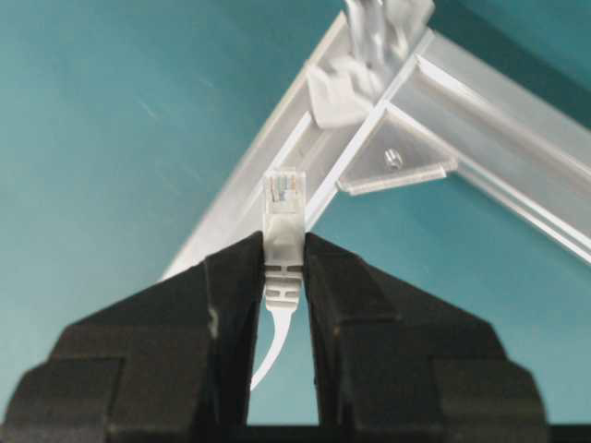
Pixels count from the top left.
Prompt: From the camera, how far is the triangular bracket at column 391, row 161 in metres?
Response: 0.200

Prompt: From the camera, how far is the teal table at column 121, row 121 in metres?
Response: 0.243

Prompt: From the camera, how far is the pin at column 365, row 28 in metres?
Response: 0.188

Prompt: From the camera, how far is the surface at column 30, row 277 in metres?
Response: 0.248

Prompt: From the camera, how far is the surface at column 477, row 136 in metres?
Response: 0.194

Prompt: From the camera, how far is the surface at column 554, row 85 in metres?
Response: 0.217

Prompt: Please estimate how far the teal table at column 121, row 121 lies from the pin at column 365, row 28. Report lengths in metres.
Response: 0.109

